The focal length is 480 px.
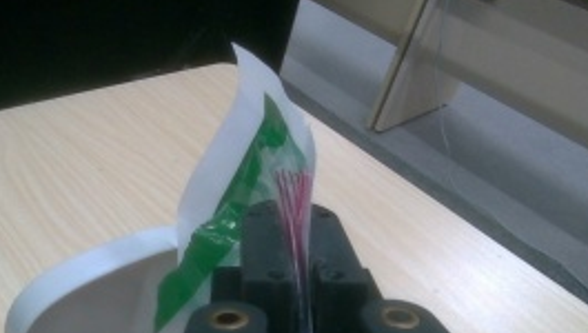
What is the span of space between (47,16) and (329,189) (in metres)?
0.657

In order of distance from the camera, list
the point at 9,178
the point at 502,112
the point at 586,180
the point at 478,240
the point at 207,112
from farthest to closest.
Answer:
the point at 502,112 → the point at 586,180 → the point at 207,112 → the point at 478,240 → the point at 9,178

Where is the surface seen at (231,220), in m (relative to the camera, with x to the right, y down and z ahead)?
(-0.017, 0.015, 0.128)

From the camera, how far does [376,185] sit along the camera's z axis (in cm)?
53.3

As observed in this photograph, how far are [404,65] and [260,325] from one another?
1849 mm

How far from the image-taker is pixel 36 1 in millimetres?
809

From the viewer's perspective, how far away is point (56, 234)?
14.24 inches

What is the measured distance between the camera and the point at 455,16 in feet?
5.553

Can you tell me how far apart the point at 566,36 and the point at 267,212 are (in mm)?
1674

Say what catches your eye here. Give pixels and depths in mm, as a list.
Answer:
- white cup [85,325]: 142 mm

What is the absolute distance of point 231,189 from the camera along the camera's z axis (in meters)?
0.129

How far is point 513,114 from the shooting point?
2.557 meters

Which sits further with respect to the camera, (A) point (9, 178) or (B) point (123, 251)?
(A) point (9, 178)

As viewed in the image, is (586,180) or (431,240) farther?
(586,180)

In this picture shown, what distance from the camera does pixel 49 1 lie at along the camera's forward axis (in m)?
0.830

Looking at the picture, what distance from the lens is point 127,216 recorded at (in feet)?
1.299

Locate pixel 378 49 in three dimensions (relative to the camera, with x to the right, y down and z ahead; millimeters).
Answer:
(434, -609, 2673)

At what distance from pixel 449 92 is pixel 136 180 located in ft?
6.703
